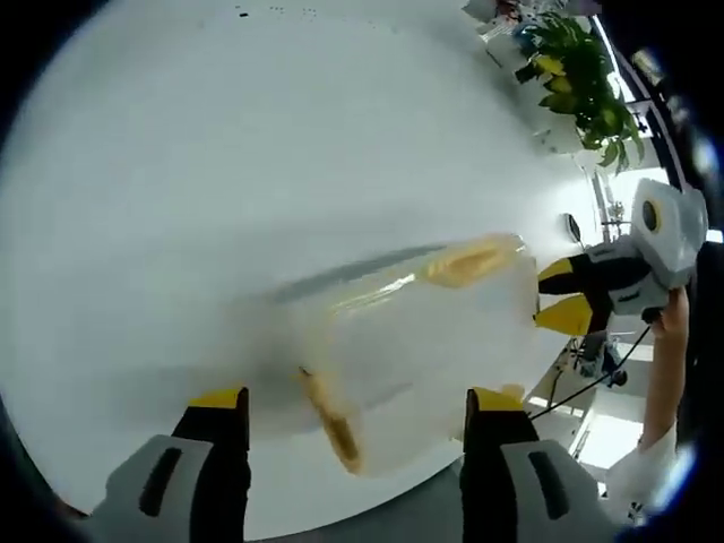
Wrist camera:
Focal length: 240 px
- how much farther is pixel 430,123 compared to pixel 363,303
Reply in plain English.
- Looks like 1.4 inches.
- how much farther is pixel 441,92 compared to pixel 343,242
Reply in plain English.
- Looks like 1.9 inches.
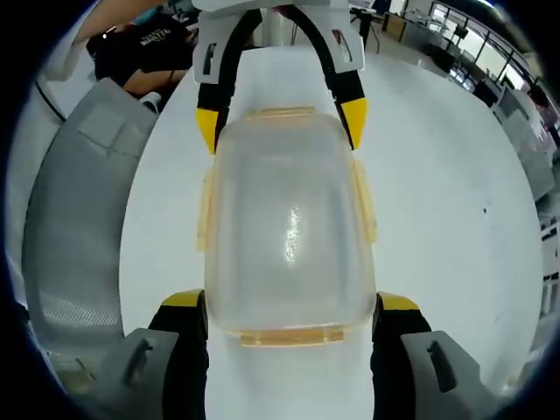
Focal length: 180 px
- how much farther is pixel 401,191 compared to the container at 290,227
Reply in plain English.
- Looks like 3.4 inches.
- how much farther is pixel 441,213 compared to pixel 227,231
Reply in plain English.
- Looks like 2.8 inches.
